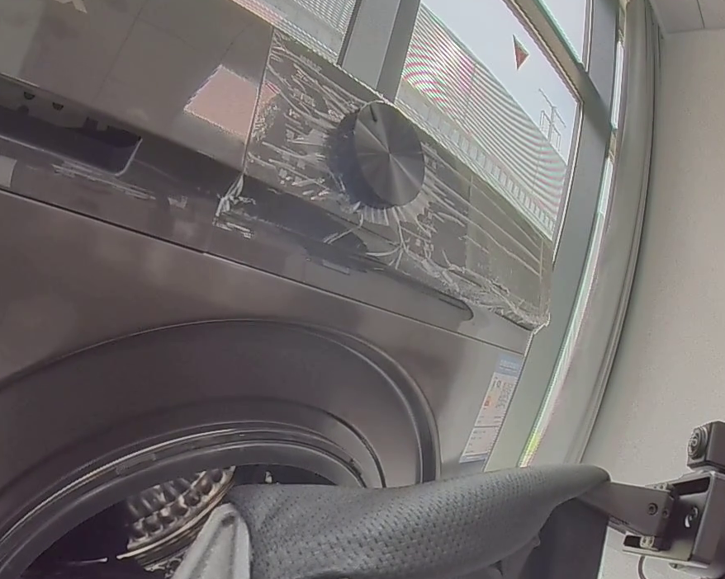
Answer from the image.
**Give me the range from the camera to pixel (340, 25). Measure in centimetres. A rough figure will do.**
100 centimetres.

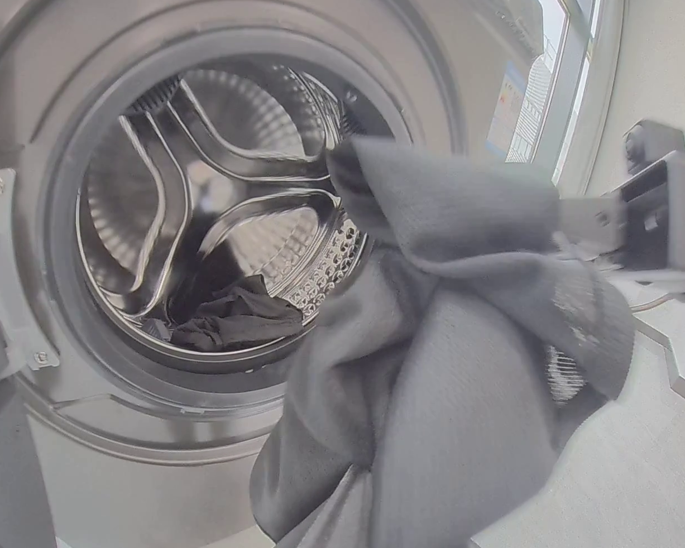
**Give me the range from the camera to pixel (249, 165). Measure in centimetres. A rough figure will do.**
45 centimetres.

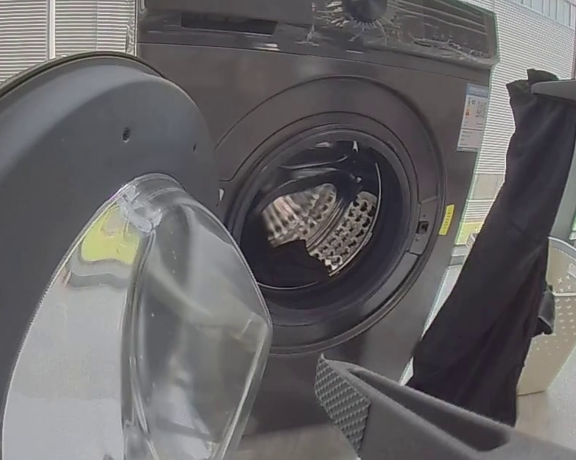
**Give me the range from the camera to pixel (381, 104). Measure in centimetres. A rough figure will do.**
56 centimetres.

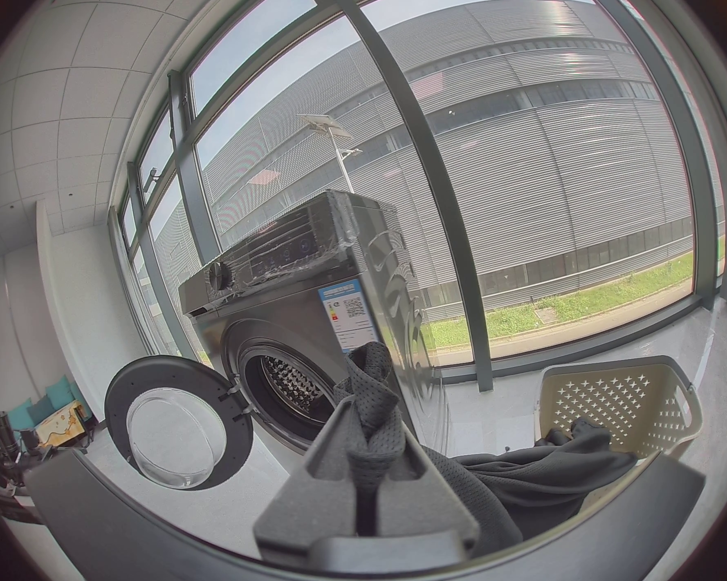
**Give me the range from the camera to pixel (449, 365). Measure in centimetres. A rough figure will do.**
92 centimetres.

